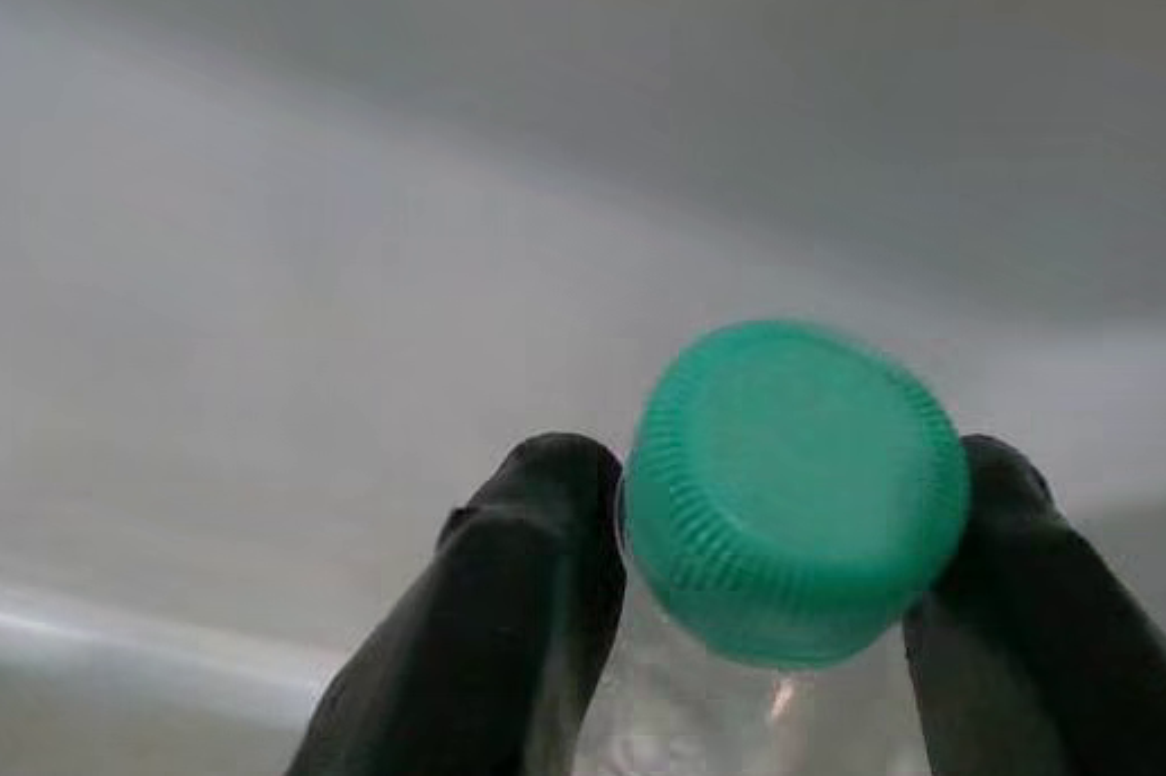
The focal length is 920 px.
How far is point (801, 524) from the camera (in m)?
0.076
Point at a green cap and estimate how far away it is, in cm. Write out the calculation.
Pixel: (797, 486)
Edge pixels: (657, 385), (915, 596)
Apparent size = √((915 - 657)² + (596 - 385)²) = 333 px
Real size ≈ 2.9 cm
Depth = focal length · real size / apparent size = 920 · 2.9 / 333 = 8.0 cm
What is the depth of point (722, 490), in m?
0.076
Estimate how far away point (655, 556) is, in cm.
7.7
